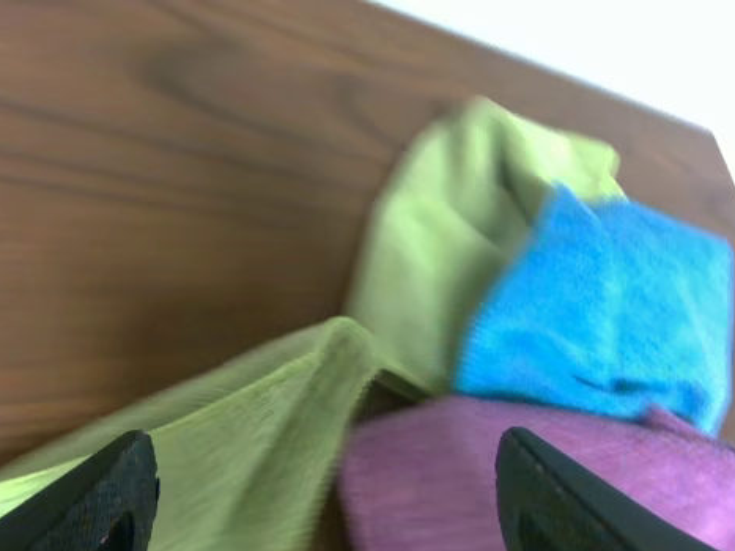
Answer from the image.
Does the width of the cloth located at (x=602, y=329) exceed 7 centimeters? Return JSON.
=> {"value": true}
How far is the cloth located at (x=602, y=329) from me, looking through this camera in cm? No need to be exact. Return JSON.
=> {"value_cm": 20}
